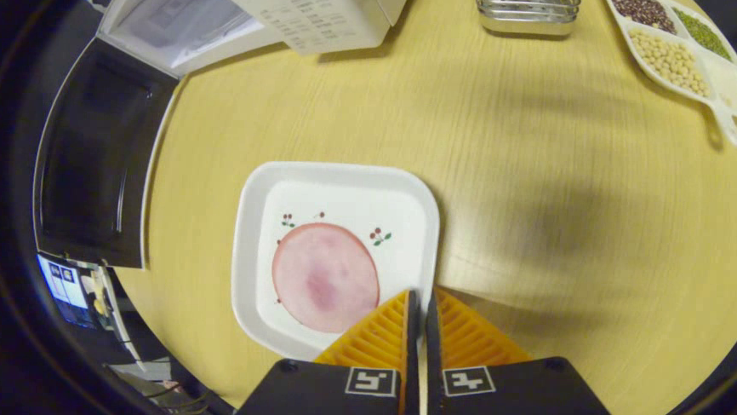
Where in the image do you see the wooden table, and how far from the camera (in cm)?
(546, 155), 12.5 cm

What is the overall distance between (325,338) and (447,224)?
0.394 ft

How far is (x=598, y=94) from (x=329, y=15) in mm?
184

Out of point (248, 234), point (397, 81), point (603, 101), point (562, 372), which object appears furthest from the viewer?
point (248, 234)

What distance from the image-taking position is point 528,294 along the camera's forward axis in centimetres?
12.3

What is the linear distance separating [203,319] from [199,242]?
99 millimetres

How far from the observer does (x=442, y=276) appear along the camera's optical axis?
0.474 feet

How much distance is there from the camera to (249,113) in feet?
0.769

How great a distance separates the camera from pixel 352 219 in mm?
169

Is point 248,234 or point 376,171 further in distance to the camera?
point 248,234

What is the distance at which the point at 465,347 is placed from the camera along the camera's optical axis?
3.52 inches

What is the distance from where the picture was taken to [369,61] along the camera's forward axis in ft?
0.600

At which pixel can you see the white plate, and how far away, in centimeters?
(356, 197), 17.0 centimeters

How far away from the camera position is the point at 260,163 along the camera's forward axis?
21.6 centimetres

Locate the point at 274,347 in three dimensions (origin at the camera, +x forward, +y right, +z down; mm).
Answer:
(166, -72, 115)

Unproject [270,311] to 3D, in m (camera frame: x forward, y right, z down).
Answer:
(0.188, -0.078, 0.091)

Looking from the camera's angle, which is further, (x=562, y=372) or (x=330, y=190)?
(x=330, y=190)

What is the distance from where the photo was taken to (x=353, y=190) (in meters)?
0.171

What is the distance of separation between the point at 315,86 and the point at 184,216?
0.726ft
